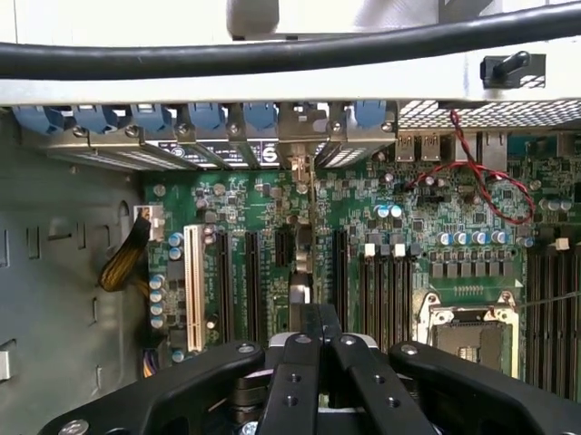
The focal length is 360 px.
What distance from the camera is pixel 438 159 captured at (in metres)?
0.239

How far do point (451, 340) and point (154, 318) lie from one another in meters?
0.215

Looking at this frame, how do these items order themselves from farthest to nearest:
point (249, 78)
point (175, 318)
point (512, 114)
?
1. point (175, 318)
2. point (512, 114)
3. point (249, 78)

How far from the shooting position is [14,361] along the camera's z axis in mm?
138

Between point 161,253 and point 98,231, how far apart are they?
0.183ft

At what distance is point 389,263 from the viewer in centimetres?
25.2

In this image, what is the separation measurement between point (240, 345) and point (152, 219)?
148mm

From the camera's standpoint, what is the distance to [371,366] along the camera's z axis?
95mm

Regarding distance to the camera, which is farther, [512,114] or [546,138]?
[546,138]

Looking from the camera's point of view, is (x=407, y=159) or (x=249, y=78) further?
(x=407, y=159)

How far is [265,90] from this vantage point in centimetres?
10.0

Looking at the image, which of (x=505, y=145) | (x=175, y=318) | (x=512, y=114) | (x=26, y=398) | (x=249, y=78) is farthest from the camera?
(x=175, y=318)

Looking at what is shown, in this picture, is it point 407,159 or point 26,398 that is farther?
point 407,159

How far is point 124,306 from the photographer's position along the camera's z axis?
0.233 metres

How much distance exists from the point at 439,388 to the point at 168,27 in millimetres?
284

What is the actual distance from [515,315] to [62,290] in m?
0.292

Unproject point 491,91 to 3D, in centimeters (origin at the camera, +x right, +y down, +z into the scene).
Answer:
(5.9, -3.8, 10.4)

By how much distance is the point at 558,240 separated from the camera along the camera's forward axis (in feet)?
0.799

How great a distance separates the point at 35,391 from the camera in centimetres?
14.9

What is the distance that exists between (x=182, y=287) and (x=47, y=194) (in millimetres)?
118

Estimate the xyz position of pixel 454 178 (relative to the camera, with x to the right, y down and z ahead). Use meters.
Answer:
(0.118, -0.031, 0.256)

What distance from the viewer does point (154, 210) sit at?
9.32 inches

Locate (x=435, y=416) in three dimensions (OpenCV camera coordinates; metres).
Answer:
(0.041, 0.055, 0.100)
